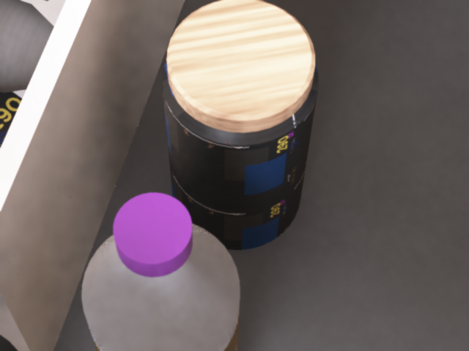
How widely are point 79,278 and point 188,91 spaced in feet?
0.546

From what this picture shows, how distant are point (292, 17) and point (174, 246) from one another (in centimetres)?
16.9

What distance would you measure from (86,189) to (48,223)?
0.192 ft

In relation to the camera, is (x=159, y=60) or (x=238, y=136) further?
(x=159, y=60)

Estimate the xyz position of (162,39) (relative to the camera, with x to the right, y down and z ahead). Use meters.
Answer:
(-0.047, -0.088, 0.658)

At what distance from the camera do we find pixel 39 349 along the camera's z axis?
54.7 centimetres

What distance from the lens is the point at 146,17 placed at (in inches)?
23.63

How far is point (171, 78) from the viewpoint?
0.489 m

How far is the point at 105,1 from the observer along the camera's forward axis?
50.9 cm

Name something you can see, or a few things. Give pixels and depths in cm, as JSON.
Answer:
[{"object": "bottle", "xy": [161, 283], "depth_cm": 40.0}]

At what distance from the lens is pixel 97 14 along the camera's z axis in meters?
0.501

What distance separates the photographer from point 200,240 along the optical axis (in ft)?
1.391

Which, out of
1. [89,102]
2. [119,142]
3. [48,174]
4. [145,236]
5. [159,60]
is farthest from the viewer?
[159,60]

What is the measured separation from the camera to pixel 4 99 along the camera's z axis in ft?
1.974

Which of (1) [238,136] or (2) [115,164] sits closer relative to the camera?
(1) [238,136]

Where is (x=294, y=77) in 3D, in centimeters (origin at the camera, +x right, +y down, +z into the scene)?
(2.9, -4.7, 48.7)

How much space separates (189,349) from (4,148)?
12.0 centimetres

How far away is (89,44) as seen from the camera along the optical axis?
0.500 meters
